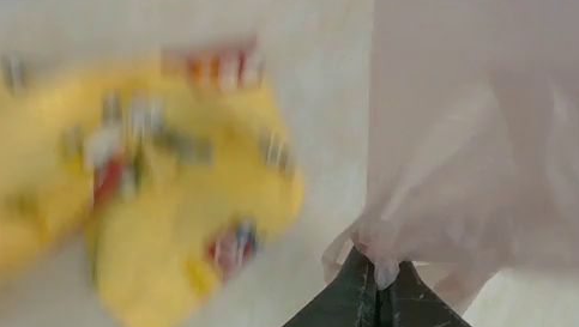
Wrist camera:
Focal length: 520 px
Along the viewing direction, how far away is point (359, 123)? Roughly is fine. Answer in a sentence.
The camera is 569 millimetres from point (359, 123).
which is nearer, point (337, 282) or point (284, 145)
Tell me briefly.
Point (337, 282), by the look of it.
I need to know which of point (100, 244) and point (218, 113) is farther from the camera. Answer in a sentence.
Point (218, 113) is deeper.
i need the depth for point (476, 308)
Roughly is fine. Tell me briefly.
Approximately 496 millimetres.
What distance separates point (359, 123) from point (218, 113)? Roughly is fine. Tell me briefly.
Around 150 millimetres, point to point.
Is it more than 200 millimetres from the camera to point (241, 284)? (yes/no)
Yes.
